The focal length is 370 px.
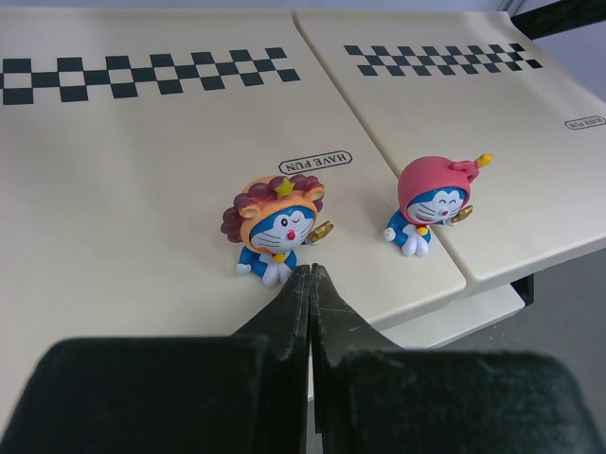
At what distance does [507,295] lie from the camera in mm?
417

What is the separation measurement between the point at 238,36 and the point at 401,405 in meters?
0.269

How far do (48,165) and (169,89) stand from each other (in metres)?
0.078

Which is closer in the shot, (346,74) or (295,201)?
(295,201)

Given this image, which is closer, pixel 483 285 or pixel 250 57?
pixel 483 285

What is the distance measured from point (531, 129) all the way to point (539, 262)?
0.396 ft

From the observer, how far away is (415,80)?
268mm

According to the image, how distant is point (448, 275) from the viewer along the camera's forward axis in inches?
6.64

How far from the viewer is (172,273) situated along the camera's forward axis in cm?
14.5

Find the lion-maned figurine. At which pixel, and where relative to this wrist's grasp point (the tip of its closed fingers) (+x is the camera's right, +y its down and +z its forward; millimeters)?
[276, 229], offset (-12, -19, -20)

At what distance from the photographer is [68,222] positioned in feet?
0.492

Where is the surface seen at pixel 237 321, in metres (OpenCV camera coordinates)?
(-0.026, 0.035, 0.139)

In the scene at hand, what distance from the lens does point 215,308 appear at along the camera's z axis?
14.0 cm

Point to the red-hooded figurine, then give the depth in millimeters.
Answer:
(431,200), 145 millimeters

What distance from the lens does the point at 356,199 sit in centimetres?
18.6

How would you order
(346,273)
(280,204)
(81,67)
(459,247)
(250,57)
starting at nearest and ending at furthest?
1. (280,204)
2. (346,273)
3. (459,247)
4. (81,67)
5. (250,57)

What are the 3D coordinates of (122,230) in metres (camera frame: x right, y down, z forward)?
(-0.077, 0.001, 0.153)

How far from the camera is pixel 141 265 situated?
144mm

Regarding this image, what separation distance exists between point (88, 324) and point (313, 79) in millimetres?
190
